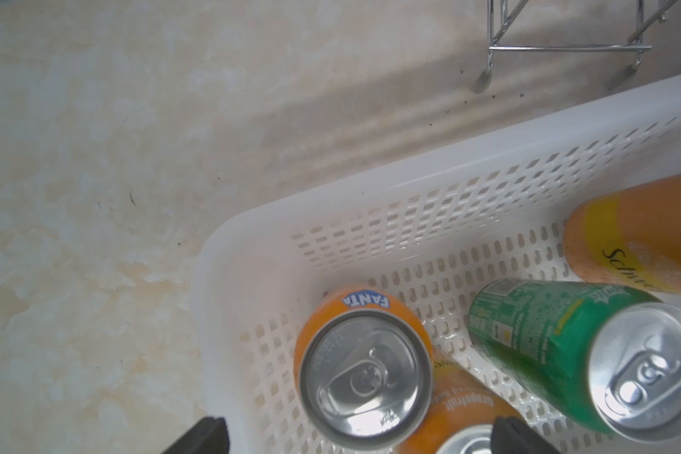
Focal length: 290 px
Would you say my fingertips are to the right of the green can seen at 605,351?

no

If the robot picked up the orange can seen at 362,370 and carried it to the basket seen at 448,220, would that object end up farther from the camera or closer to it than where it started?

farther

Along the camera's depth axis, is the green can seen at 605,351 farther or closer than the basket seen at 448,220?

closer

